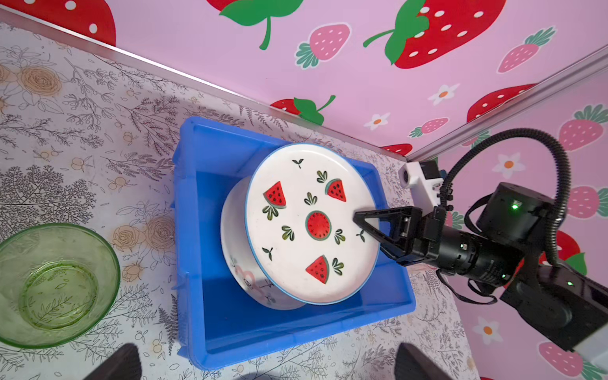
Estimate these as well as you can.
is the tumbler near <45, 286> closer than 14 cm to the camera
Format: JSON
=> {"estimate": false}
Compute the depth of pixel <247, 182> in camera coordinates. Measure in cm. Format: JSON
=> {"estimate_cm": 36.9}
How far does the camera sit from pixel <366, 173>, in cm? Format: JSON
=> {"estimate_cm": 52.5}
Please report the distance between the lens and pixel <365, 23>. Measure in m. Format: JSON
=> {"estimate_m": 0.467}
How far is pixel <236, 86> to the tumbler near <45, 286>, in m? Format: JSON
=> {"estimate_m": 0.411}
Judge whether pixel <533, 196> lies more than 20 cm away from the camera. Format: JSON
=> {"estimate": true}
